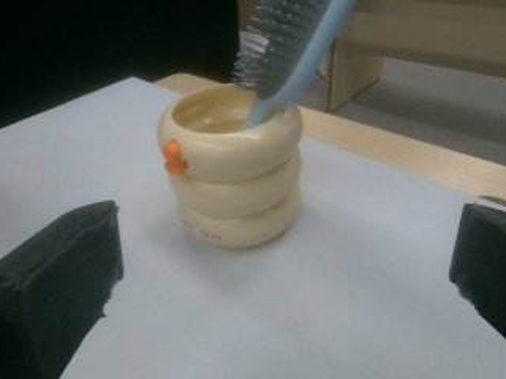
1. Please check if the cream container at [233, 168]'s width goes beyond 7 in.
nope
